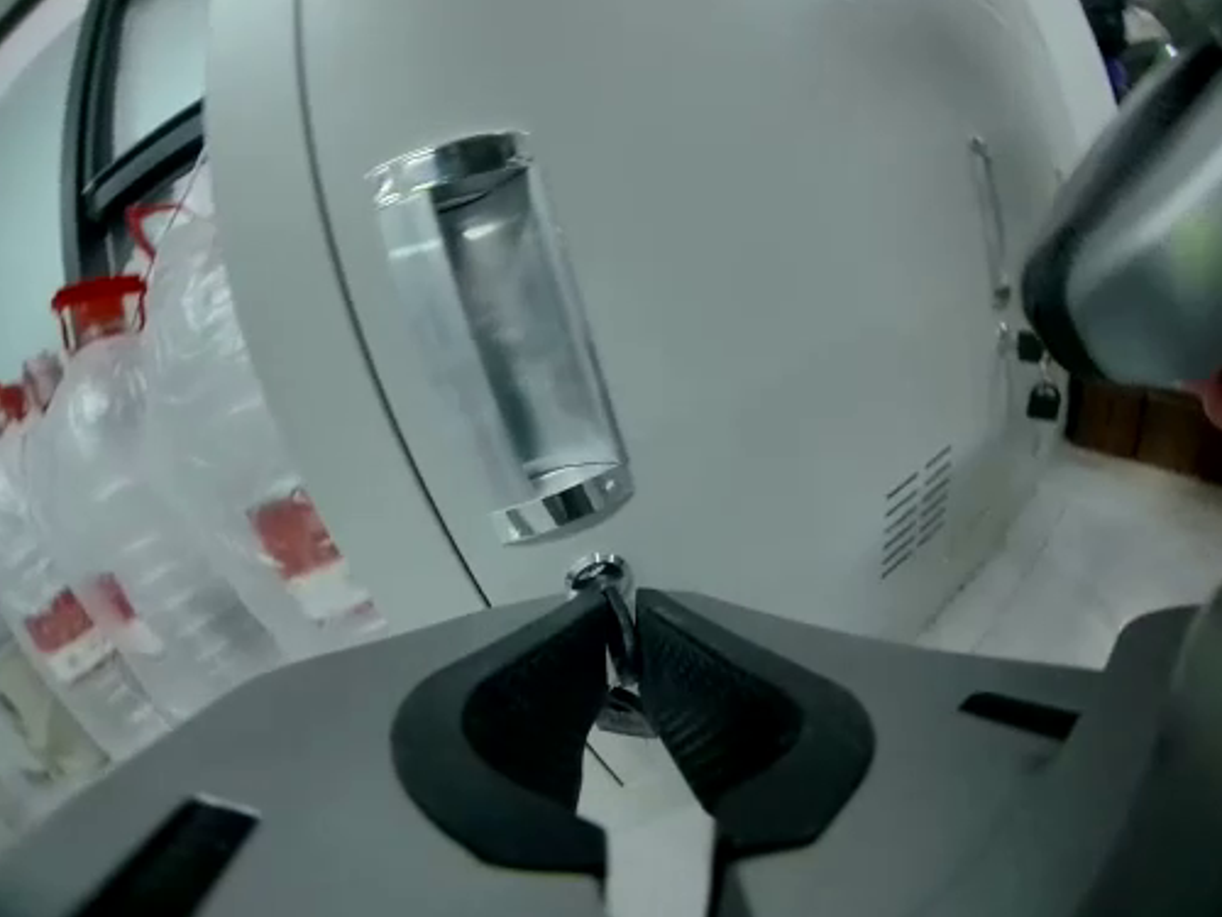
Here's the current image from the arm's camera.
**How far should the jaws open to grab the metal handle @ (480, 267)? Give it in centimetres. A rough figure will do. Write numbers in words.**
five centimetres

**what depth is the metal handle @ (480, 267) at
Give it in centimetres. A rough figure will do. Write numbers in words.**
ten centimetres

